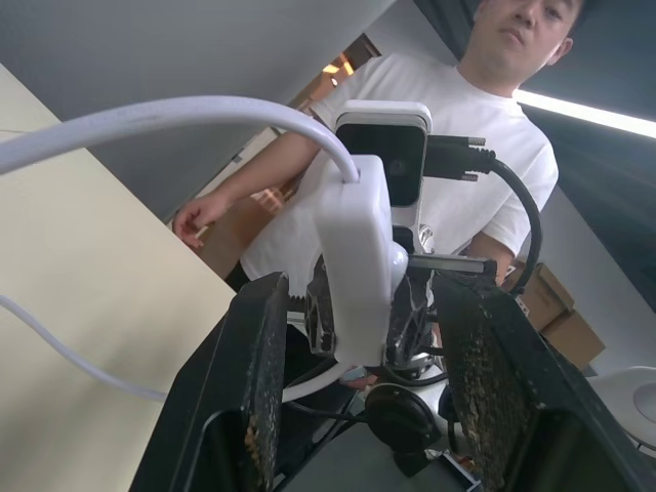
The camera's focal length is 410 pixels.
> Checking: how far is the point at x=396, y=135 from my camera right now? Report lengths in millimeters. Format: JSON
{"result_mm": 181}
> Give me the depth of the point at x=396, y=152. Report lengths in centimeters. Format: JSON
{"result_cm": 18.5}
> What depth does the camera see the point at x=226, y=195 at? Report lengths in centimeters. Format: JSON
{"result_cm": 80.8}
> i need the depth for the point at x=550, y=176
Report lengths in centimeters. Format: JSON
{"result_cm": 80.0}
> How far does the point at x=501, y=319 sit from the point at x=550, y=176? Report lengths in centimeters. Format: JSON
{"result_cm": 85.2}
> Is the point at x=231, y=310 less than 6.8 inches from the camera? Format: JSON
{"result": true}
